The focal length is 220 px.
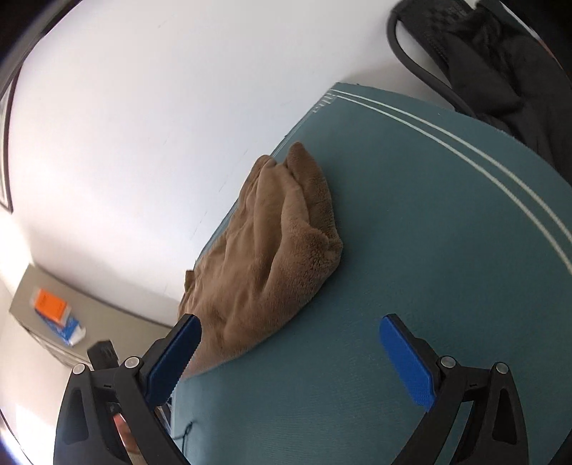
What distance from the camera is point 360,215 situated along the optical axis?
23.1 centimetres

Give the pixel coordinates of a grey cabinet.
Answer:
(54, 322)

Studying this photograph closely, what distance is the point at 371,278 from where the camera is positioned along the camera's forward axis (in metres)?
0.18

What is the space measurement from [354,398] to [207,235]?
778 millimetres

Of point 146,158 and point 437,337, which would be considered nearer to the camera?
point 437,337

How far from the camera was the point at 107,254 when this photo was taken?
2.578 feet

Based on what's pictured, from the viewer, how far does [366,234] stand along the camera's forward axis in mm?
213

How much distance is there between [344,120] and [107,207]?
85.8cm

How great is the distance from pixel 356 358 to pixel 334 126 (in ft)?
1.30

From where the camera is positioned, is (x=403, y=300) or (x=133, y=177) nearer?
(x=403, y=300)

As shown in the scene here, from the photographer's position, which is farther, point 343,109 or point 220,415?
point 343,109

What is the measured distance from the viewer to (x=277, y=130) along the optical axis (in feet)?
1.85

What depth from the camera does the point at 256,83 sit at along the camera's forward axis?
0.46m

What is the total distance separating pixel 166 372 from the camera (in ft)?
0.22

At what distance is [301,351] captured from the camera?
206 millimetres

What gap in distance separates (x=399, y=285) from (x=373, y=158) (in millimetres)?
172

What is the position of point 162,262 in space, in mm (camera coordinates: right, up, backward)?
(-559, -62, -863)

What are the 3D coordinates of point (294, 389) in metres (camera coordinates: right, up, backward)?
(0.005, -0.140, -0.187)
